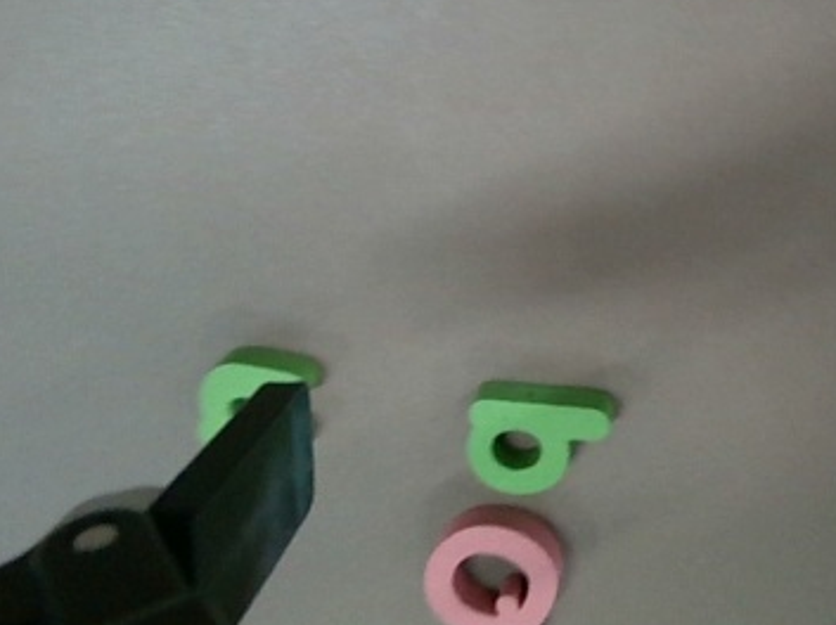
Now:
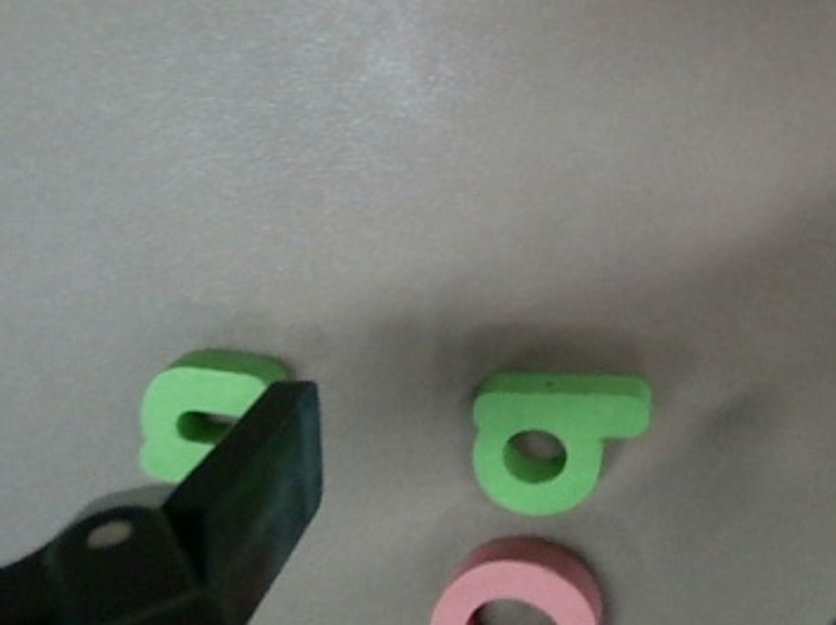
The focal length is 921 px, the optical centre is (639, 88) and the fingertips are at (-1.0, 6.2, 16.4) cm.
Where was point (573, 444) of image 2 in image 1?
[547, 442]
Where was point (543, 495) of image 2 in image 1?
[521, 479]
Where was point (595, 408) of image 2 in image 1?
[567, 417]
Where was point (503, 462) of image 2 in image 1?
[490, 452]
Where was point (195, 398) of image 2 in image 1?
[242, 388]
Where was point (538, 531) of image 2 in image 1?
[517, 502]
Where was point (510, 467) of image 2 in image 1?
[496, 456]
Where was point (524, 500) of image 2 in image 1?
[506, 481]
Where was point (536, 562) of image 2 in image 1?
[513, 527]
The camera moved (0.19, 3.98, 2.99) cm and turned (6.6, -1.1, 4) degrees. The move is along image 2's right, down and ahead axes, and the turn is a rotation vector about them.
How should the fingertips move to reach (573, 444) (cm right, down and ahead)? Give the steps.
Match in image 1: (547, 442)
Lens distortion: small
Without the rotation = (547, 442) rotated by (-6.6, 1.1, -4) degrees = (590, 575)
Parallax in y = 575 - 444 = 131 px
Pixels from centre = 575 - 88 = 487 px
Depth = (focal length * move down - pixels from centre * move ahead) / parallax = (921 * 3.98 - 487 * 2.99) / 131 = (3665.58 - 1456.13) / 131 = 2209.45 / 131 = 16.9 cm
Right of the camera = (x - centre x) * depth / focal length = (573 - 639) * 16.9 / 921 = -1.2 cm
Down from the camera = (y - centre y) * depth / focal length = (444 - 88) * 16.9 / 921 = 6.5 cm
Offset = (right, down, depth) - fingertips = (-1.2, 6.5, 16.9) - (-1.0, 6.2, 16.4) = (-0.2, 0.3, 0.5) cm
If I closed now, would that point be between the fingertips? yes
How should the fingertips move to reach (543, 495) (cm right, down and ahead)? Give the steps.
Match in image 1: (521, 479)
Lens distortion: small
Without the rotation = (521, 479) rotated by (-6.6, 1.1, -4) degrees = (565, 617)
Parallax in y = 617 - 495 = 122 px
Pixels from centre = 617 - 88 = 529 px
Depth = (focal length * move down - pixels from centre * move ahead) / parallax = (921 * 3.98 - 529 * 2.99) / 122 = (3665.58 - 1581.71) / 122 = 2083.87 / 122 = 17.1 cm
Right of the camera = (x - centre x) * depth / focal length = (543 - 639) * 17.1 / 921 = -1.8 cm
Down from the camera = (y - centre y) * depth / focal length = (495 - 88) * 17.1 / 921 = 7.6 cm
Offset = (right, down, depth) - fingertips = (-1.8, 7.6, 17.1) - (-1.0, 6.2, 16.4) = (-0.8, 1.4, 0.7) cm
If I closed now, would that point be between the fingertips? maybe
